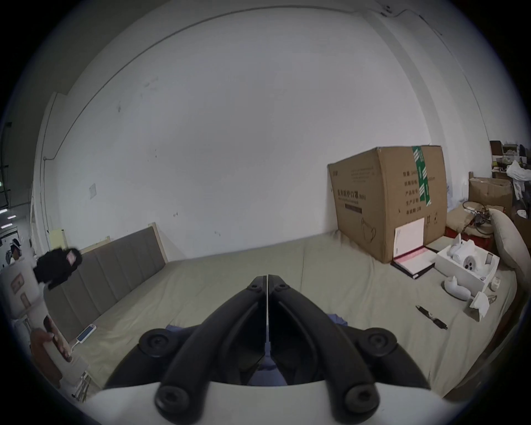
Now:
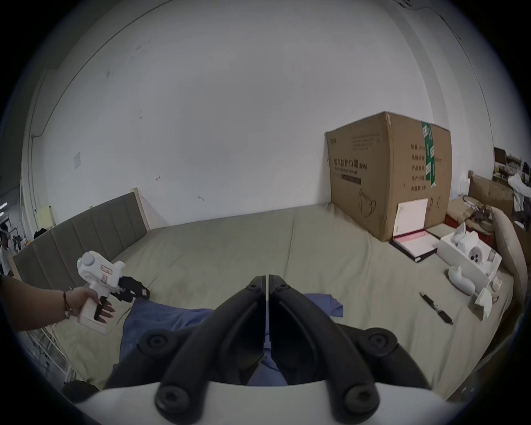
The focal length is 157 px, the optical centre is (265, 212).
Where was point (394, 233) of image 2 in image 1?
[394, 255]
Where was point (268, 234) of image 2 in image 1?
[281, 265]
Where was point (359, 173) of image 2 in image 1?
[360, 203]
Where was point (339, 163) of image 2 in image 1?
[342, 193]
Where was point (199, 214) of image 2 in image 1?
[216, 247]
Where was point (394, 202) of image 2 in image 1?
[391, 228]
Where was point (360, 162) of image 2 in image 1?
[360, 193]
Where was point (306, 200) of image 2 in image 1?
[314, 230]
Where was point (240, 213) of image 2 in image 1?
[254, 246]
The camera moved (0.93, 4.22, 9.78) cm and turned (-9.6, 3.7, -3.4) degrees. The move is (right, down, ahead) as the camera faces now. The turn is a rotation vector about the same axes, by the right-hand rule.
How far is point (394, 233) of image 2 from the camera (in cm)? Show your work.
In image 1: (394, 255)
Lens distortion: too large to triangulate
Estimated depth ~ 49.5 cm
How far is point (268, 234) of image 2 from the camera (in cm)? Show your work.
In image 1: (281, 265)
Lens distortion: small
With the camera's turn undone = (281, 265) rotated by (9.6, -3.7, 3.4) degrees = (268, 237)
Parallax in y = 237 - 234 = 3 px, too small to triangulate
Estimated depth ~ 74.5 cm
